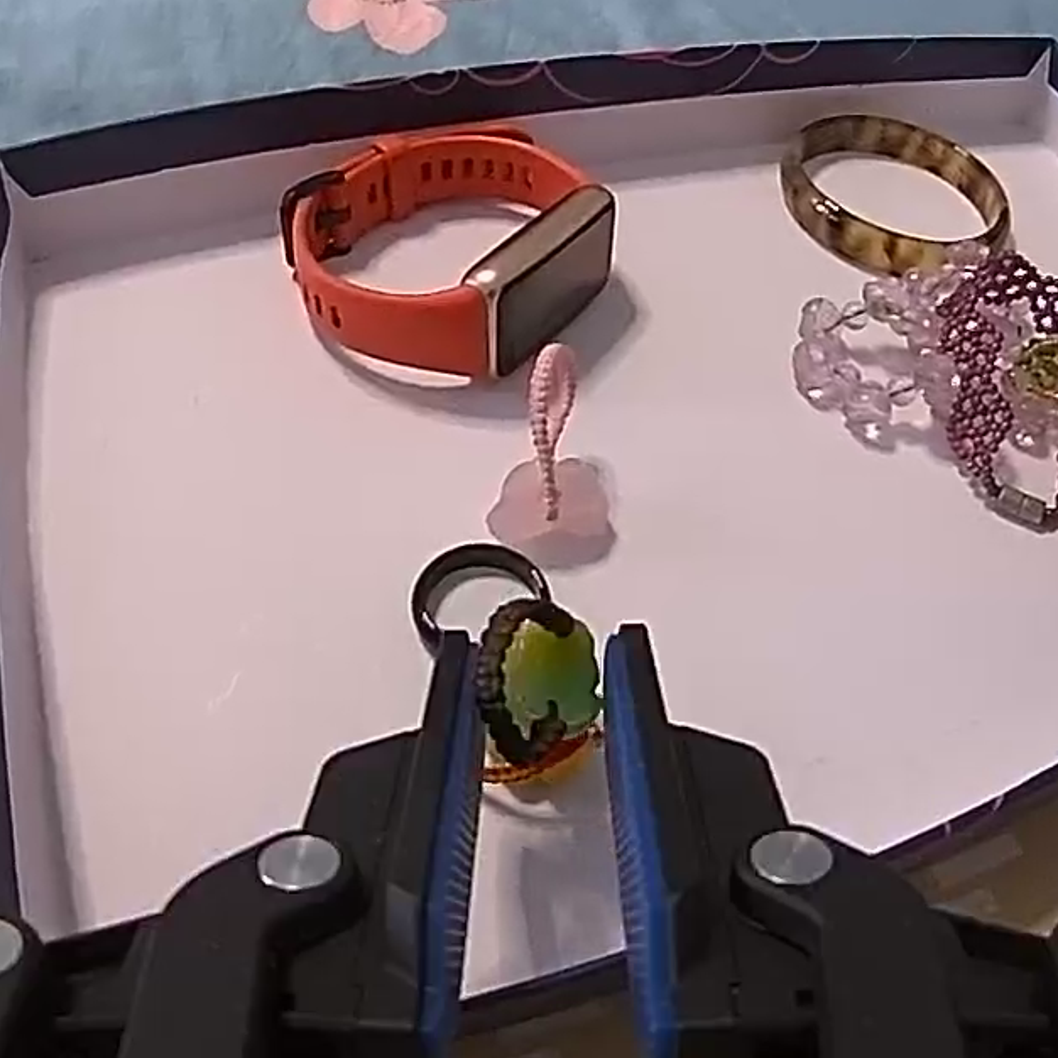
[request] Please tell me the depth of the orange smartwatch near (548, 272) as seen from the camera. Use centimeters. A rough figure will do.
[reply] It's roughly 20 cm from the lens.
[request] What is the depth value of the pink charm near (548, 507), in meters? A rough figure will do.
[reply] Its depth is about 0.17 m.
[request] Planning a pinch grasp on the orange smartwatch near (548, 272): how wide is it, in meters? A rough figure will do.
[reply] Roughly 0.06 m.
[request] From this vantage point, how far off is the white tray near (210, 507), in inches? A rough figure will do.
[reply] Roughly 7 in from the viewpoint.
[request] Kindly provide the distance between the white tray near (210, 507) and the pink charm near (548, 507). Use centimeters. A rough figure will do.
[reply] Estimated: 6 cm.
